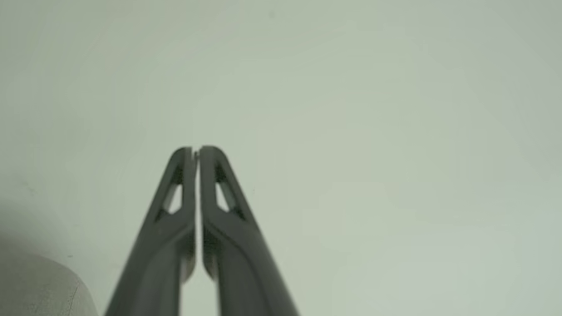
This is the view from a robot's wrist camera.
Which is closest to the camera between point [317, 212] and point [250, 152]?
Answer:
point [250, 152]
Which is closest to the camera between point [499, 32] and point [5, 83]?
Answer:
point [5, 83]
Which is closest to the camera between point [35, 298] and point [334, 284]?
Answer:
point [35, 298]
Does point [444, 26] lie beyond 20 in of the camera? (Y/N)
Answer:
Y
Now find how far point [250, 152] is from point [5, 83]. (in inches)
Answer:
16.0
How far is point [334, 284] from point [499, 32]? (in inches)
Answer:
23.1
